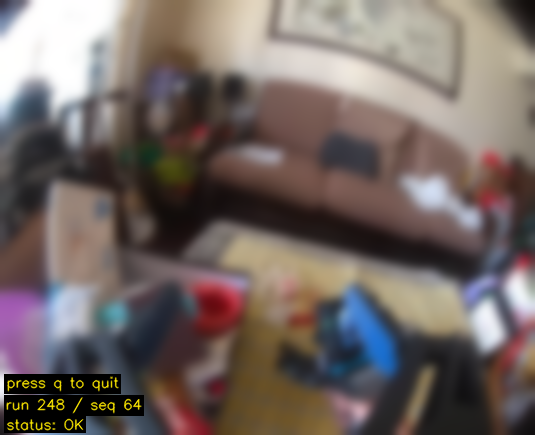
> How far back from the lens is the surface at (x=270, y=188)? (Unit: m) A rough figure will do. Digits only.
1.06
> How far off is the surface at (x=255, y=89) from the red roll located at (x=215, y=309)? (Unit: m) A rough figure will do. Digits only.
1.71
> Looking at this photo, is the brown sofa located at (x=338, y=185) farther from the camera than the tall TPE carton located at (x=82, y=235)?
yes
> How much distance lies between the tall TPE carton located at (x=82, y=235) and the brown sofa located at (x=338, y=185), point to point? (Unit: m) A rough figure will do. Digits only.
1.06
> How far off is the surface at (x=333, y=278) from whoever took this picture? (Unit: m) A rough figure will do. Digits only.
0.49
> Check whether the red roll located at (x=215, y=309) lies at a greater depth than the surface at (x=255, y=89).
no
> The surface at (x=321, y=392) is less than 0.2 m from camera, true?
no
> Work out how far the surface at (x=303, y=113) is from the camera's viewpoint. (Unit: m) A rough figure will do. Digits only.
1.36
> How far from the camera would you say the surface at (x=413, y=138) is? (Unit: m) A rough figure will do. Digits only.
1.26
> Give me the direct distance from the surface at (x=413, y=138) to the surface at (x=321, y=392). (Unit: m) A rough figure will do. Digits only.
1.67
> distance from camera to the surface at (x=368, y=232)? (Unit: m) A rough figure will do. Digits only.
1.07
